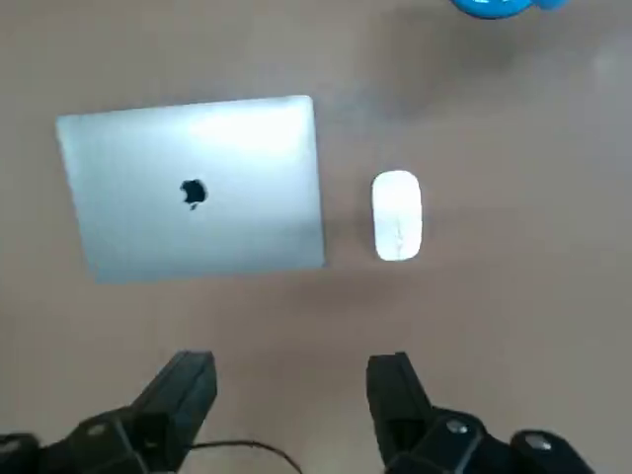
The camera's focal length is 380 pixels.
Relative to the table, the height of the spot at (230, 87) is 0 centimeters.
